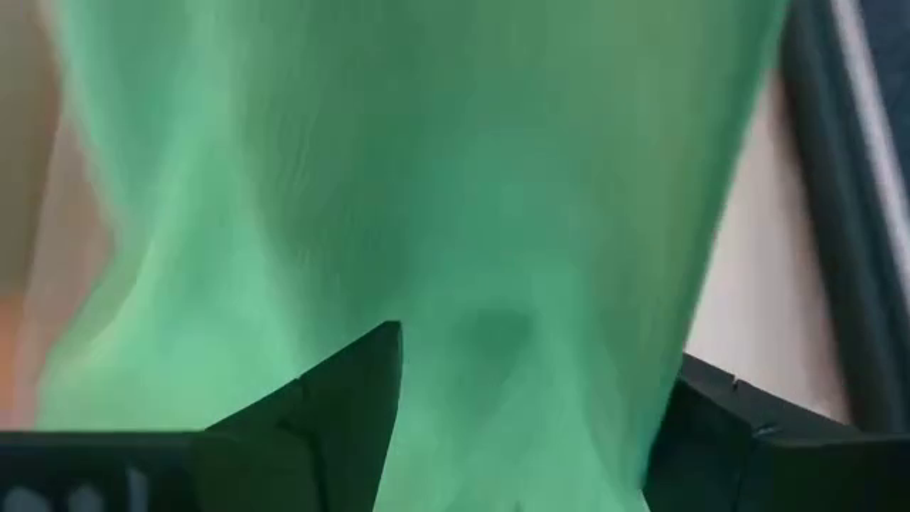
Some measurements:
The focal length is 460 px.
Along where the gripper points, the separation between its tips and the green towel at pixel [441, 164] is 9.5cm.
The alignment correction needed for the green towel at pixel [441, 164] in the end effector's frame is 1.7cm to the left and 2.5cm up.
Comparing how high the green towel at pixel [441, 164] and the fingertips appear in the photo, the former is higher.
